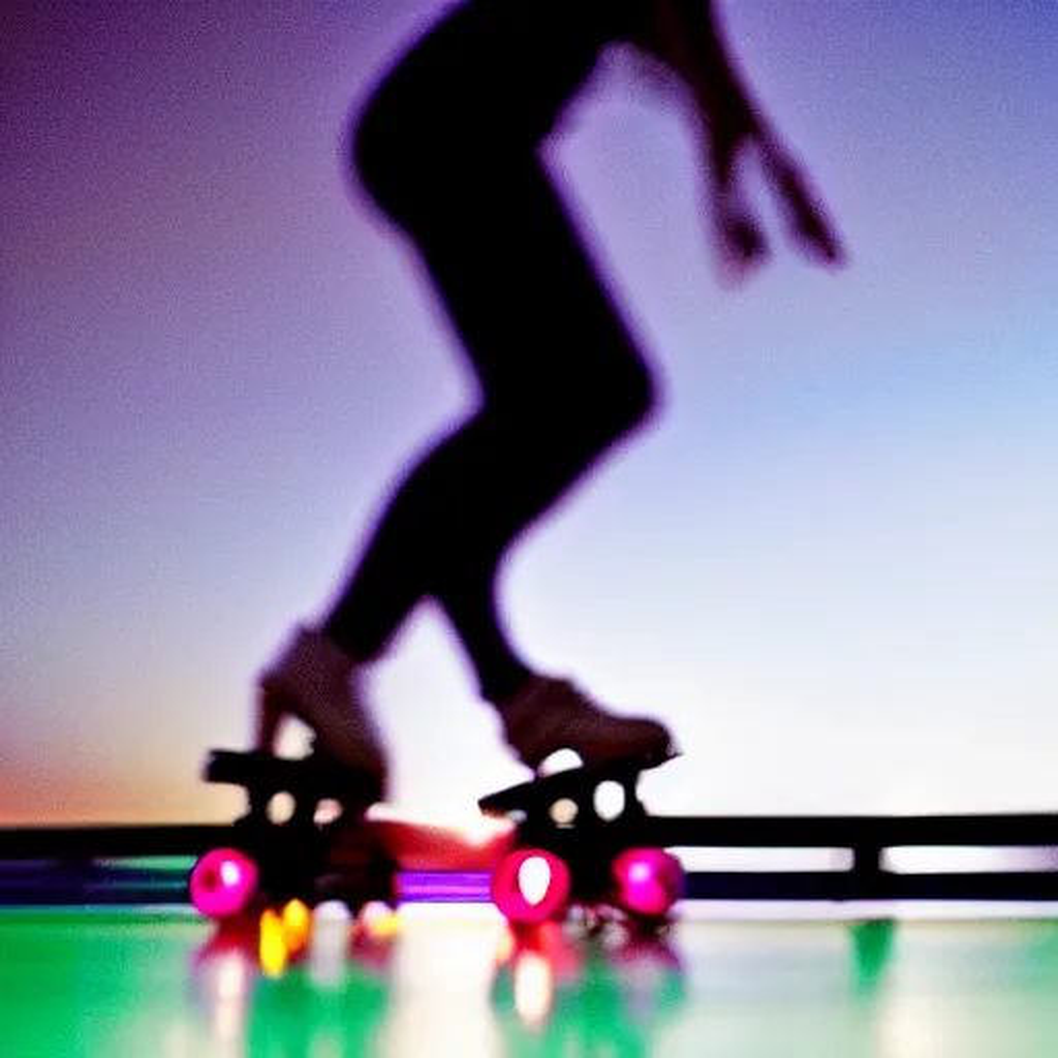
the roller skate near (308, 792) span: 0.28 meters
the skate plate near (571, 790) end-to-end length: 0.20 meters
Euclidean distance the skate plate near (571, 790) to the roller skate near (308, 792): 0.27 meters
